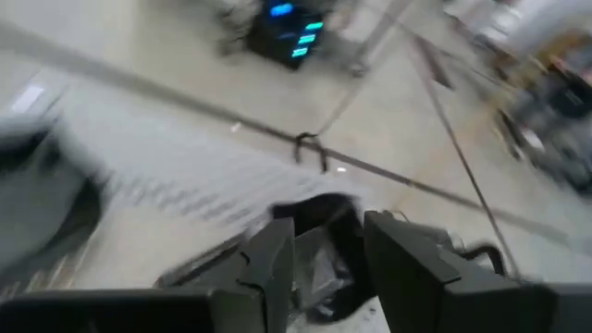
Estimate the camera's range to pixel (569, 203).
The camera is 3.58 m from pixel (569, 203).
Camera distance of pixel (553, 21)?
Looks like 4.34 m.
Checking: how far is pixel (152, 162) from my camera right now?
Maybe 0.23 m.
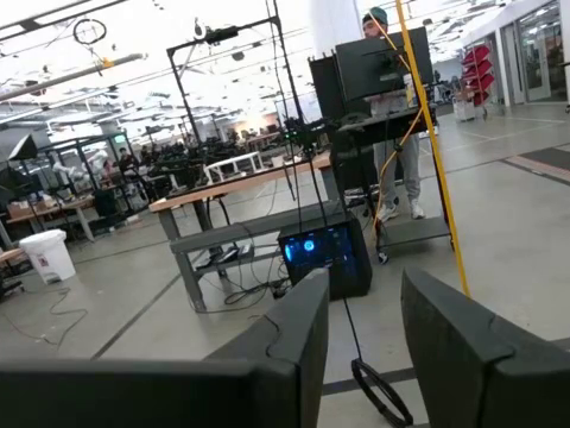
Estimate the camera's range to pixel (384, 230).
The camera is 2.76 m from pixel (384, 230).
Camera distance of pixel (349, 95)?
Looks like 2.40 m.
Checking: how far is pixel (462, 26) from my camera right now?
Maybe 5.46 m.
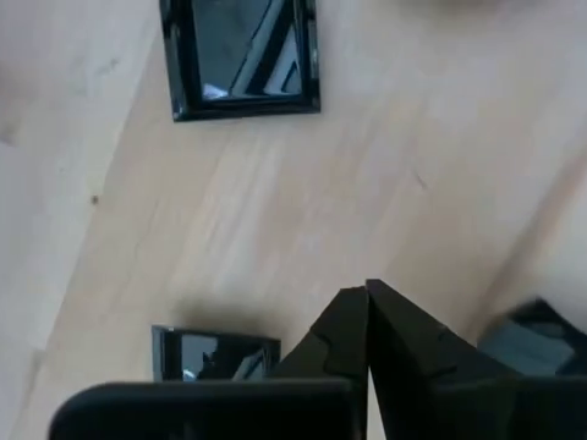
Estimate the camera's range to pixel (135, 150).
The camera is 0.19 m from pixel (135, 150).
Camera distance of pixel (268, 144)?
Looks like 0.18 m.
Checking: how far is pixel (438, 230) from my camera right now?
Maybe 0.18 m.
